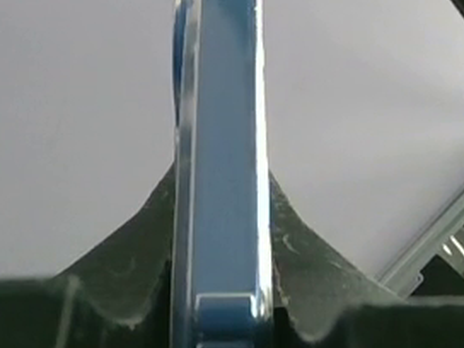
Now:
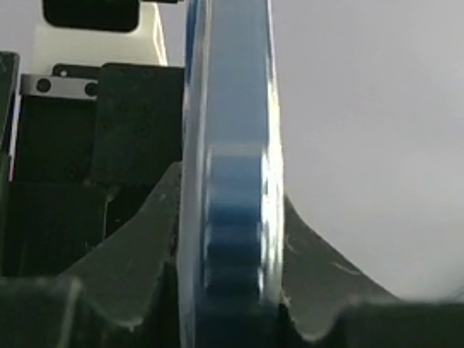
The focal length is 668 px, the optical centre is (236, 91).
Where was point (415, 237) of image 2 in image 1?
[355, 200]
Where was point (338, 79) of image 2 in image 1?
hidden
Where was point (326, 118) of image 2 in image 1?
hidden
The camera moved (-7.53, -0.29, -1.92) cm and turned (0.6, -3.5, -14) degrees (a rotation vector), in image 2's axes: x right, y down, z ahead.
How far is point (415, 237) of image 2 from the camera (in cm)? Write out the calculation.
In image 1: (355, 200)
Lens distortion: small
With the camera's turn undone = (355, 200) rotated by (-0.6, 3.5, 14) degrees = (366, 239)
Disparity in x = 366 - 415 = -49 px
Pixels from centre = 366 - 236 = 130 px
Depth = (focal length * move right - pixels from centre * move ahead) / disparity = (668 * (-7.53) - 130 * (-1.92)) / (-49) = (-5030.04 - (-249.6)) / (-49) = -4780.44 / (-49) = 97.6 cm
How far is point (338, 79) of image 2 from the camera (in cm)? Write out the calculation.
In image 1: hidden, so can't triangulate
Depth ~ 90.4 cm
